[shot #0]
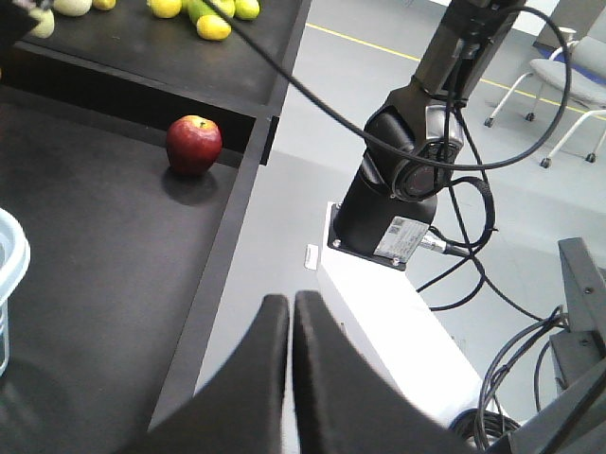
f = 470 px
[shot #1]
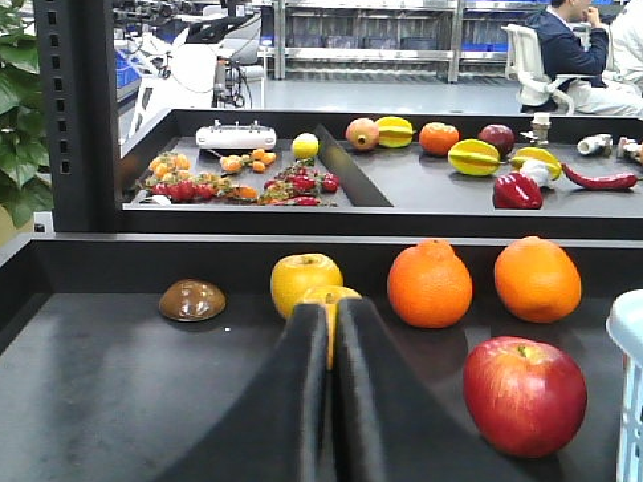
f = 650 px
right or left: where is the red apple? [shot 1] right
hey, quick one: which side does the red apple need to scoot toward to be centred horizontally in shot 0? right
